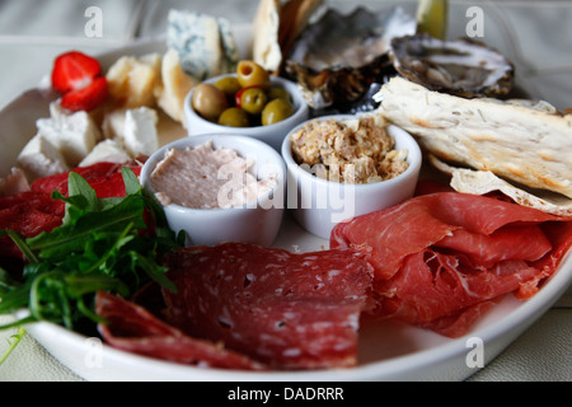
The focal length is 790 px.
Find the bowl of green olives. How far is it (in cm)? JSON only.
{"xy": [245, 106], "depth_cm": 44.5}
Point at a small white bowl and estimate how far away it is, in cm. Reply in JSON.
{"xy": [230, 218], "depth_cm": 37.9}
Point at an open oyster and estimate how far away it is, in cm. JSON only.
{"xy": [346, 54], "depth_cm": 51.0}
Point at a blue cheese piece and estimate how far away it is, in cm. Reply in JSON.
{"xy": [201, 43], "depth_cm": 48.9}
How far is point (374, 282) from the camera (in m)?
0.369
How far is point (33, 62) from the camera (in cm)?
65.1
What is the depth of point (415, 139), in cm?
42.5
